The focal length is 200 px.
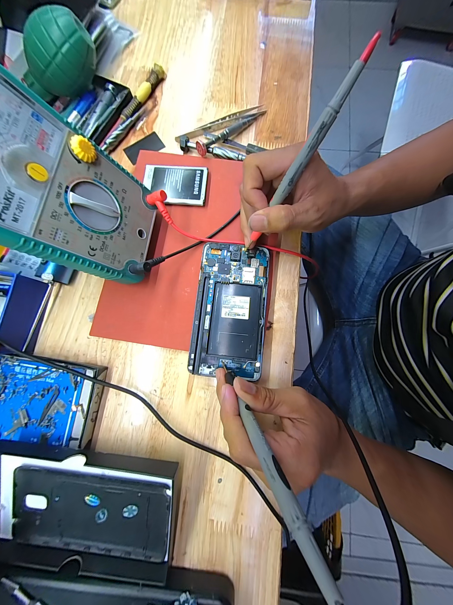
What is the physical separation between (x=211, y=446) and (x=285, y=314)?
0.530 ft

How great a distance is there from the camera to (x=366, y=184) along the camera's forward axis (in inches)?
8.35

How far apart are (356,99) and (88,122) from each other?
6.146 ft

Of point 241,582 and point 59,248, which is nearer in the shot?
point 59,248

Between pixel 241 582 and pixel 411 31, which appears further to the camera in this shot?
pixel 411 31

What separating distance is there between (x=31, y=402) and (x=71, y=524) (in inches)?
4.85

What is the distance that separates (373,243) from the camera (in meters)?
0.398

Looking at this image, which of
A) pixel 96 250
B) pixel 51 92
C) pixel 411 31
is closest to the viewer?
pixel 96 250

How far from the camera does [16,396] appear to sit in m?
0.210

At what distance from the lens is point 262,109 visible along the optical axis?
274 mm

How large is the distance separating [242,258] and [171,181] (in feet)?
0.437

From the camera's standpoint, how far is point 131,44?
30.4 centimetres

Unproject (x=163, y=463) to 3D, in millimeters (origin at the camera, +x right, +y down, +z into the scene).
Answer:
(-57, 146, 177)

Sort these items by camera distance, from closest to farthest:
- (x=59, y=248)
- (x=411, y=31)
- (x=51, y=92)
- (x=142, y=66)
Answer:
(x=59, y=248), (x=51, y=92), (x=142, y=66), (x=411, y=31)

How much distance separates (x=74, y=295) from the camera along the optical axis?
0.236 meters

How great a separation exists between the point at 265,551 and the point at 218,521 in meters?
0.053

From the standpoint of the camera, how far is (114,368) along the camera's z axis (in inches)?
8.63

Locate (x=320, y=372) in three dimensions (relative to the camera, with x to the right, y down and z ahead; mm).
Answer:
(188, 140, 390)

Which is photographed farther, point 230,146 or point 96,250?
point 230,146

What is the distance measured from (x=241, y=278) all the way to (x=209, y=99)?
276mm

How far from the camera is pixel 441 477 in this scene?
22.2cm

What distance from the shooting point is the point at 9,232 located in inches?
5.00

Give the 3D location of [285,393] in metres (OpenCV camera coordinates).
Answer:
(0.051, 0.077, 0.167)
